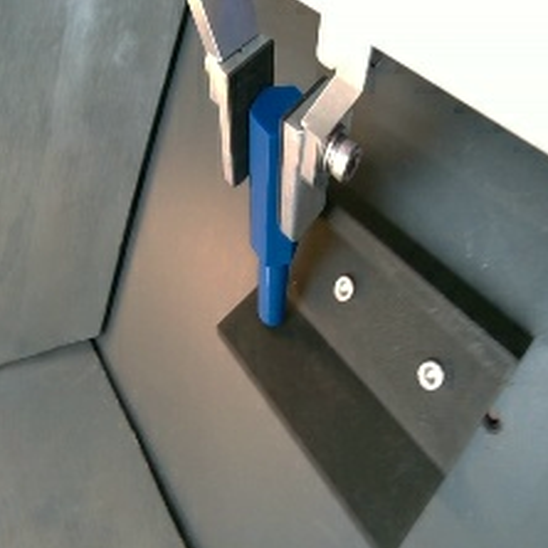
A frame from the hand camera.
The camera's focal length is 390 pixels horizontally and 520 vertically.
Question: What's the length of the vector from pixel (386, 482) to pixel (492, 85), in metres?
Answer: ~0.146 m.

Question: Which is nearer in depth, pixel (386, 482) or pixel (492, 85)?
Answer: Pixel (492, 85).

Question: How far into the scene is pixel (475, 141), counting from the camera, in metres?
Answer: ~0.172 m.

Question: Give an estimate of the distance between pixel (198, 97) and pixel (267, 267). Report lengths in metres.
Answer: ~0.151 m.

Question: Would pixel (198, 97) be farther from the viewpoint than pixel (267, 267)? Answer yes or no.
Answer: Yes.

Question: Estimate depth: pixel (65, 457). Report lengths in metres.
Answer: ~0.328 m.

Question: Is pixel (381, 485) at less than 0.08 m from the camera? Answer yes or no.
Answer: No.

